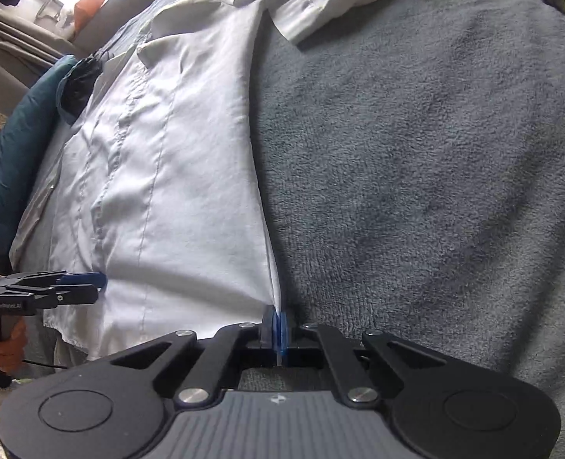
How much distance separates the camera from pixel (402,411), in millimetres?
About 48 millimetres

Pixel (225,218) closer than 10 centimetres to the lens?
No

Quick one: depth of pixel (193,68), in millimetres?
About 278 millimetres

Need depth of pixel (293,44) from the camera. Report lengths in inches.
About 8.8 inches

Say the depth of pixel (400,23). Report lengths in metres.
About 0.174 metres

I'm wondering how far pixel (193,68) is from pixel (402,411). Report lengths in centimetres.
About 34.1 centimetres

